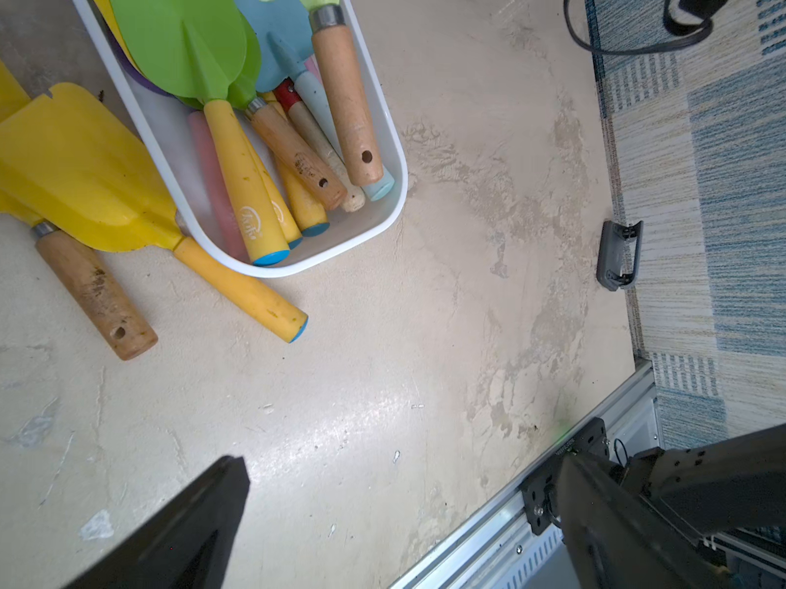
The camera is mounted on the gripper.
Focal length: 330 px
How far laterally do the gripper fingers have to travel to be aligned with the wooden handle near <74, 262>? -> It comes to 7.5 inches left.
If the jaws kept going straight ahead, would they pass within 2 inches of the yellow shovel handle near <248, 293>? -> no
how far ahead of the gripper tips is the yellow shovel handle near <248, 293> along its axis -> Roughly 5.8 inches ahead of the tips.
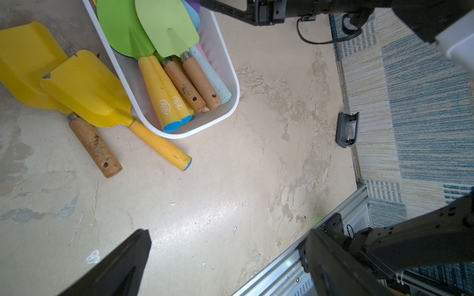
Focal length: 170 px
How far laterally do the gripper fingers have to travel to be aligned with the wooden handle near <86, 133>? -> It comes to 7.0 inches left.
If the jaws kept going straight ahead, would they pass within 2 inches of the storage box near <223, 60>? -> no
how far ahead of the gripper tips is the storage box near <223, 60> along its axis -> Roughly 9.6 inches ahead of the tips.
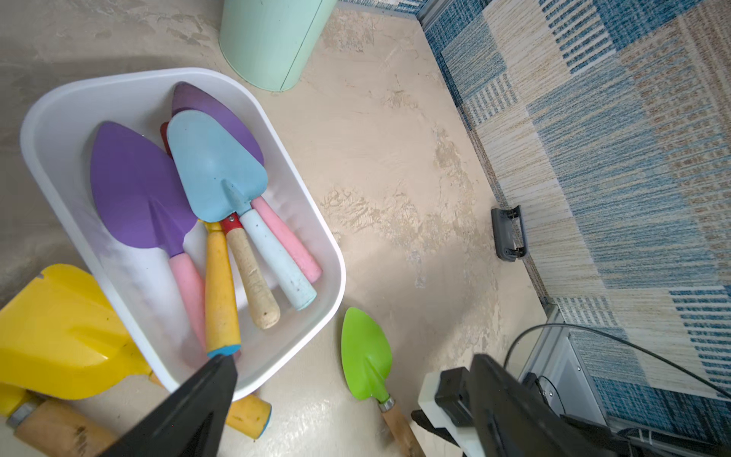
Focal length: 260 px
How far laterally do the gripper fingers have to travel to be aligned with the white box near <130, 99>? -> It comes to 7.2 inches left.
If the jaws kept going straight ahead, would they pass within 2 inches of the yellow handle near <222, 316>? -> no
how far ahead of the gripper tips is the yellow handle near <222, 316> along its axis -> Roughly 3.5 inches ahead of the tips.
